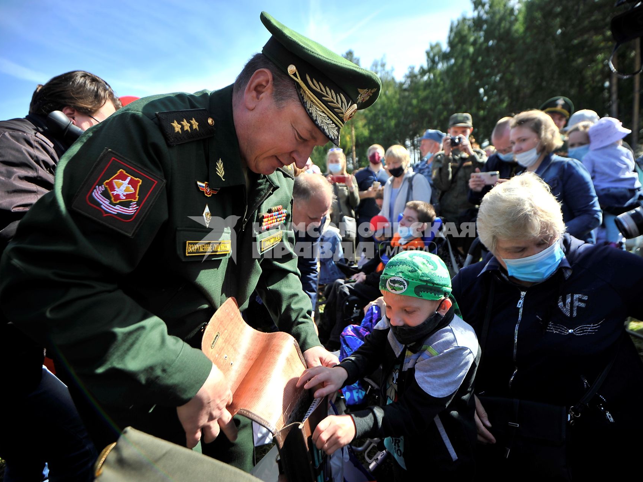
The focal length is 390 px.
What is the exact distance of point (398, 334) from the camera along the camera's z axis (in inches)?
72.8

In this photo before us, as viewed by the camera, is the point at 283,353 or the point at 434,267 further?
the point at 434,267

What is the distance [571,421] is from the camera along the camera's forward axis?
196 cm

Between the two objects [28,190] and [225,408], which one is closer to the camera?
[225,408]

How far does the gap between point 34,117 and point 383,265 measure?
3162 mm

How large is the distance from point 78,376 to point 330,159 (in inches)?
249

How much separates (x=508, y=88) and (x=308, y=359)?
90.0 ft

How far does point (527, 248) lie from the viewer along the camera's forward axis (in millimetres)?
2016

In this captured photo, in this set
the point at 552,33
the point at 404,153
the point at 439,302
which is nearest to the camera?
the point at 439,302

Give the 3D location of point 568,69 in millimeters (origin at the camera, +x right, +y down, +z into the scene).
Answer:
(13435, -9353, 21020)

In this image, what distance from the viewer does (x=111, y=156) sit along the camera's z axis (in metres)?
1.09

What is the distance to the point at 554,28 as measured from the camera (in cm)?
2168

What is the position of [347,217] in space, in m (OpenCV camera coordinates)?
(0.40, -0.35, 5.88)

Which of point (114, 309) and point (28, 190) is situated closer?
point (114, 309)

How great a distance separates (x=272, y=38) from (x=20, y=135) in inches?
44.1

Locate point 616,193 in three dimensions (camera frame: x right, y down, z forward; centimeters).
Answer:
(304, -49, 397)

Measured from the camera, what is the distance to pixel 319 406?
1569 millimetres

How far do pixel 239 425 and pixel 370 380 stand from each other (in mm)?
1268

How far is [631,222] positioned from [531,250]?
67cm

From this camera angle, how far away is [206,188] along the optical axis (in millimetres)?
1340

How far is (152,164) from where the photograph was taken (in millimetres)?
1189

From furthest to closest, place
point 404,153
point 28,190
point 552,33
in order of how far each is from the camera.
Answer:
point 552,33 → point 404,153 → point 28,190

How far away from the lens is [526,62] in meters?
22.8
